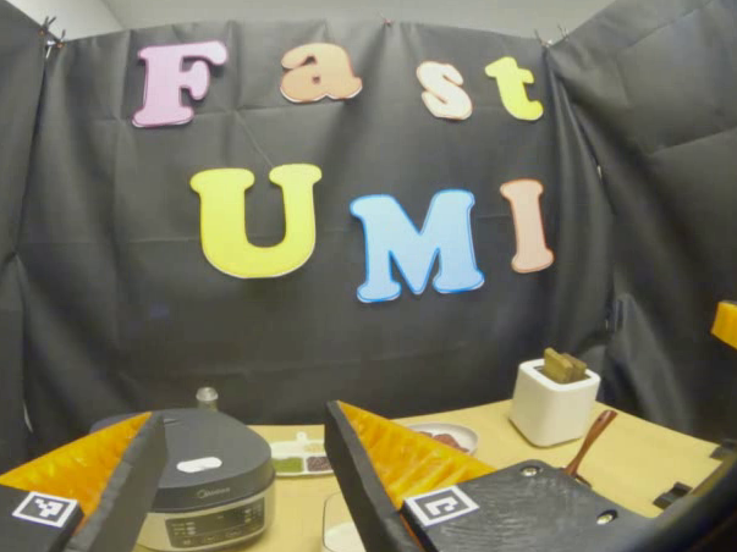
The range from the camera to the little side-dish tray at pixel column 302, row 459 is 708 mm.
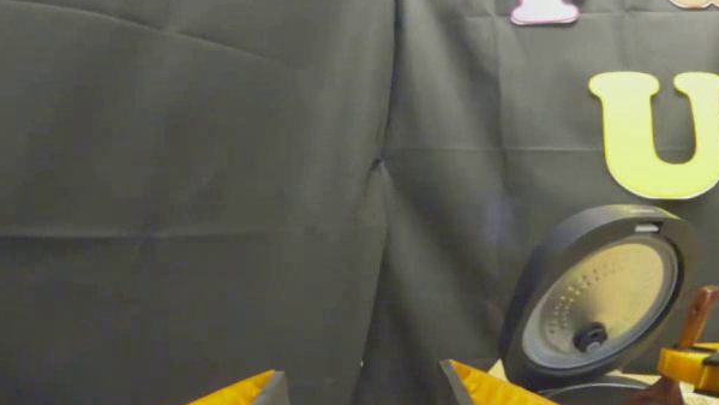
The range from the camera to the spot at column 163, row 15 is 550 mm.
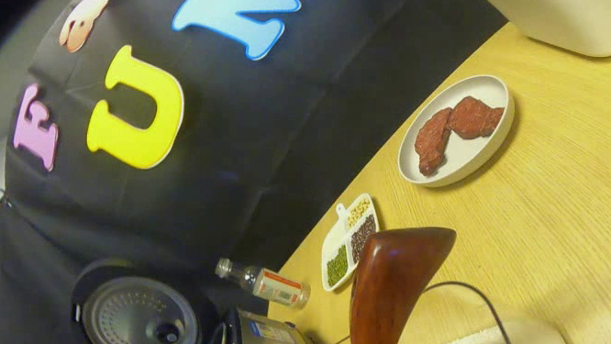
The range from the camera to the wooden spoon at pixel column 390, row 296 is 83 mm.
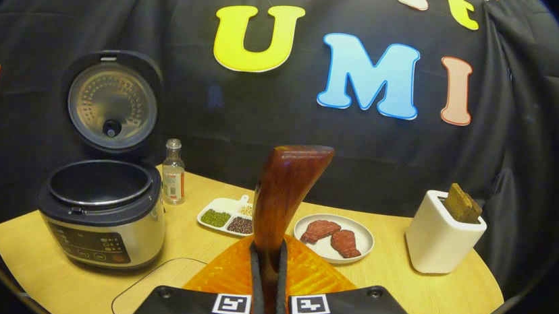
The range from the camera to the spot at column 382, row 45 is 626 mm.
